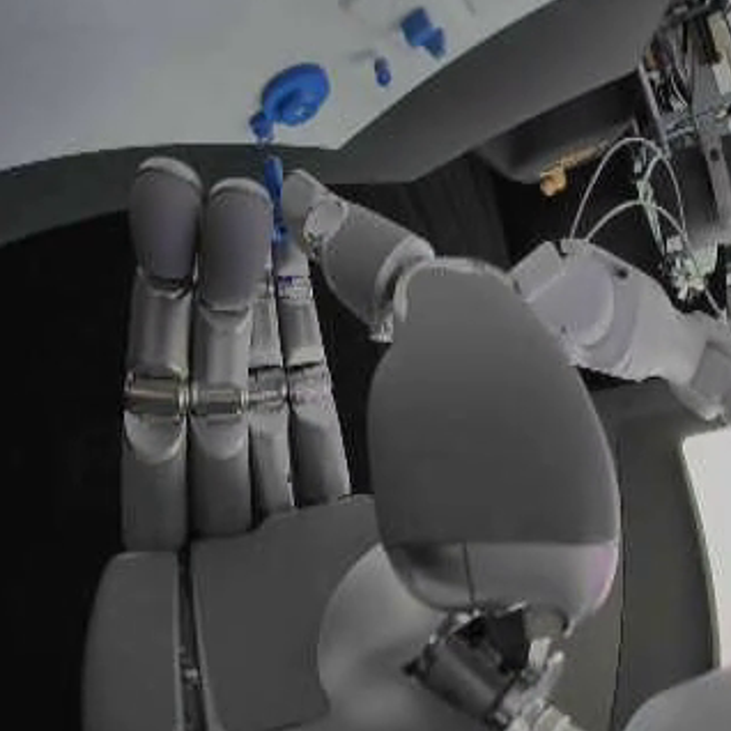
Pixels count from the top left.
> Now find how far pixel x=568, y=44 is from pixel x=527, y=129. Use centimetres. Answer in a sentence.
The real-world distance between pixel x=527, y=129 and pixel x=568, y=44 is approximately 103.7 centimetres.
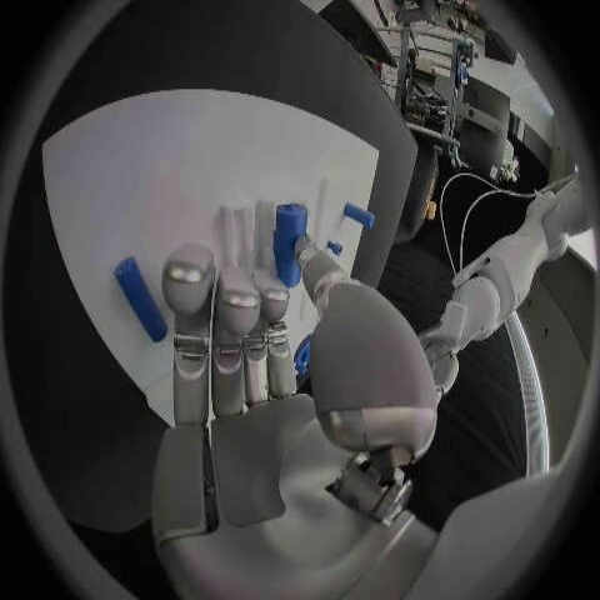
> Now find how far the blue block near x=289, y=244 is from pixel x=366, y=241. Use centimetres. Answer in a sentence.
The real-world distance between pixel x=366, y=241 and the blue block near x=289, y=244 is approximately 30.0 centimetres.
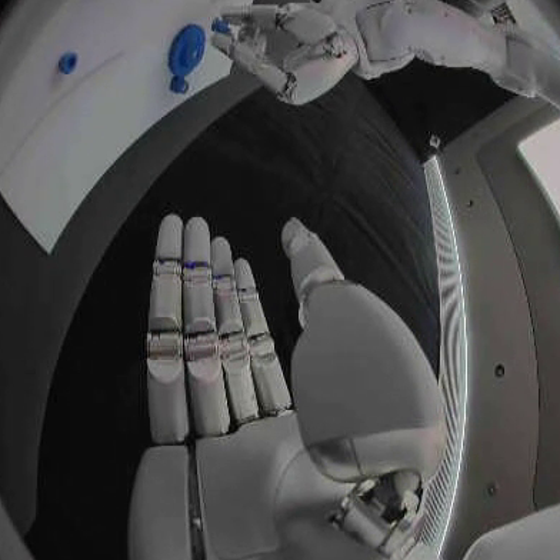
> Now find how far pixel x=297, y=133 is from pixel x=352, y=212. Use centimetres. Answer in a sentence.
The real-world distance between pixel x=352, y=212 and pixel x=297, y=133 is approximately 52.0 centimetres.
